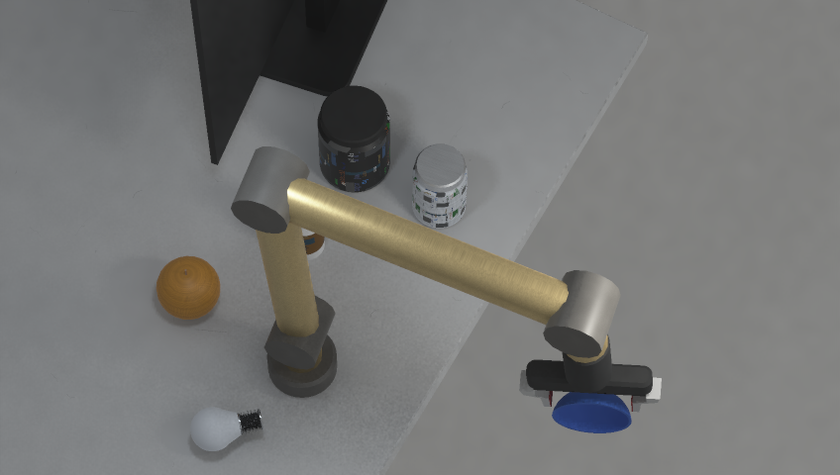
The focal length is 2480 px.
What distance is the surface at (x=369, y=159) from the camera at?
2.9 metres.
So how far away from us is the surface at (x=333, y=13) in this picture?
3.1 metres.
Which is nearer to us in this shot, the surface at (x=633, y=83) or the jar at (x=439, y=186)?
The jar at (x=439, y=186).
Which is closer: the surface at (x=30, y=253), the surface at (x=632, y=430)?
The surface at (x=30, y=253).
